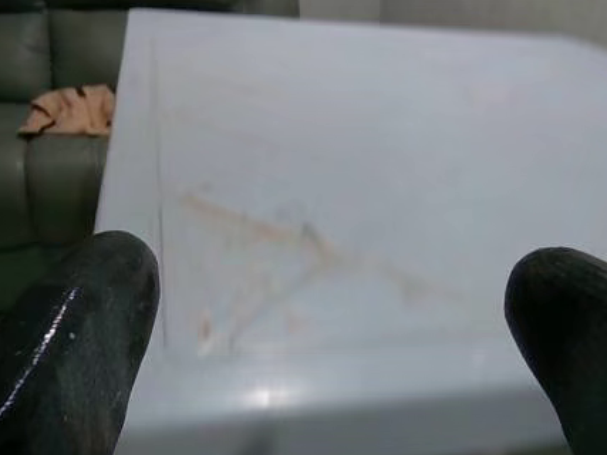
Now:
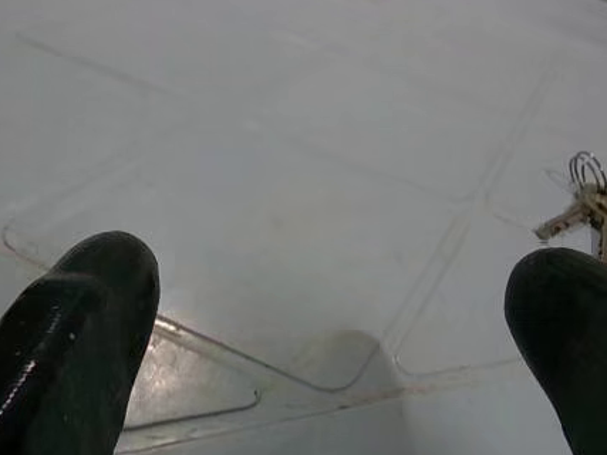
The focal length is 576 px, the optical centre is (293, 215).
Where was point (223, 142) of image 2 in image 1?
[448, 208]
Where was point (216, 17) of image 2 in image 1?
[407, 129]
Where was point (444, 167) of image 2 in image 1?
[583, 215]
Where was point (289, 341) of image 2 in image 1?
hidden
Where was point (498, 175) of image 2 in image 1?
out of view
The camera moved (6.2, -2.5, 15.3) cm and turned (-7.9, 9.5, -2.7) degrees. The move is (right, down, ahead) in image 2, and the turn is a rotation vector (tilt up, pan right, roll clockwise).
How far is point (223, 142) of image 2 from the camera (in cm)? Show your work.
Same point in image 1: (448, 208)
Lens distortion: small
Without the rotation = (448, 208) rotated by (7.9, -9.5, 2.7) degrees = (352, 134)
Shift in x = 352 − 223 = 129 px
Pixels from centre = 352 − 293 = 59 px
Depth = (focal length × move right − pixels from centre × move ahead) / shift = (576 × 6.2 − 59 × 15.3) / 129 = (3571.2 − 902.7) / 129 = 2668.5 / 129 = 20.7 cm
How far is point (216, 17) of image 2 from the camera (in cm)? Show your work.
Same point in image 1: (407, 129)
Lens distortion: small
Without the rotation = (407, 129) rotated by (7.9, -9.5, 2.7) degrees = (318, 51)
Shift in x = 318 − 216 = 102 px
Pixels from centre = 318 − 293 = 25 px
Depth = (focal length × move right − pixels from centre × move ahead) / shift = (576 × 6.2 − 25 × 15.3) / 102 = (3571.2 − 382.5) / 102 = 3188.7 / 102 = 31.3 cm
